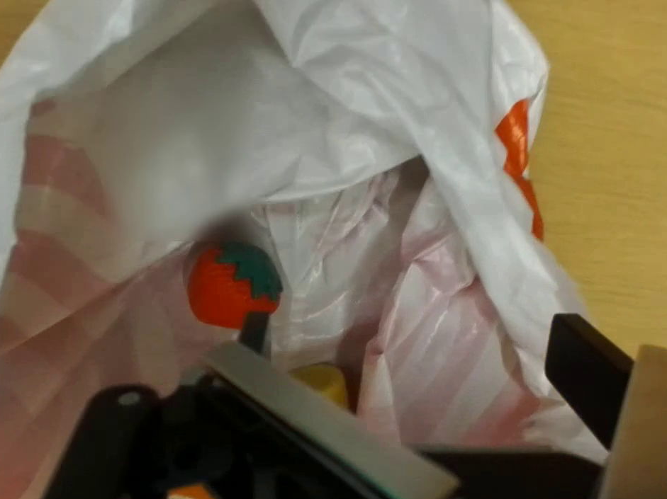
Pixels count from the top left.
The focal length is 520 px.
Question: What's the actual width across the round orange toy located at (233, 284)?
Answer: around 4.4 centimetres

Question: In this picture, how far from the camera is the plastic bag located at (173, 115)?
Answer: around 24.5 centimetres

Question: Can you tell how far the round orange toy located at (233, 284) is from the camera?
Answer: around 24.6 centimetres

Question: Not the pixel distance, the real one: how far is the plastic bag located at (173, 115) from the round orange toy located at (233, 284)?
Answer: around 8.4 centimetres

